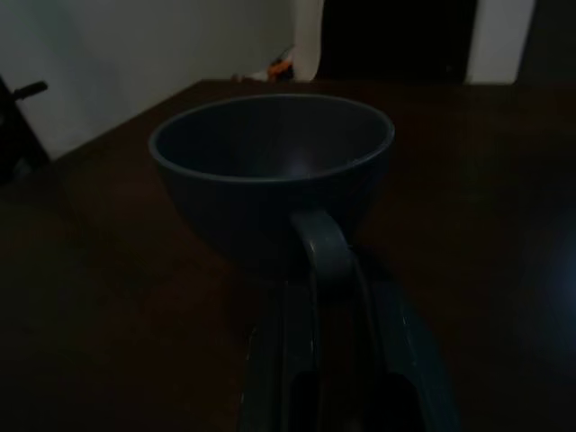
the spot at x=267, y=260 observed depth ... 12.6 centimetres
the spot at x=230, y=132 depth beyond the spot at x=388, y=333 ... 10.7 centimetres
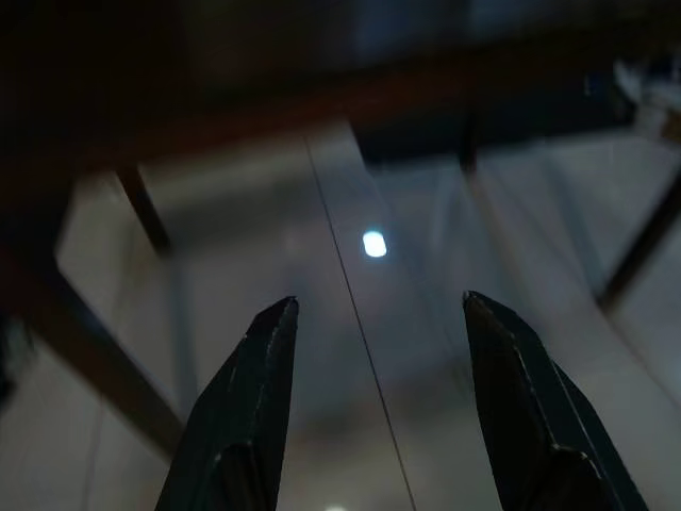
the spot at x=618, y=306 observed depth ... 89.1 centimetres
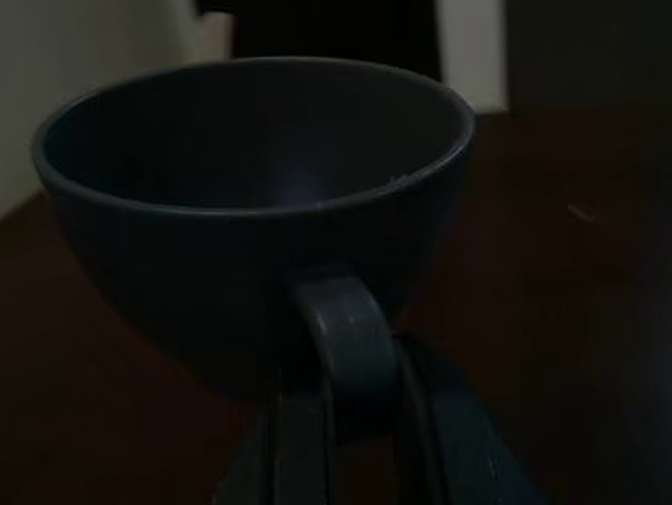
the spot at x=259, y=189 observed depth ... 19.2 centimetres
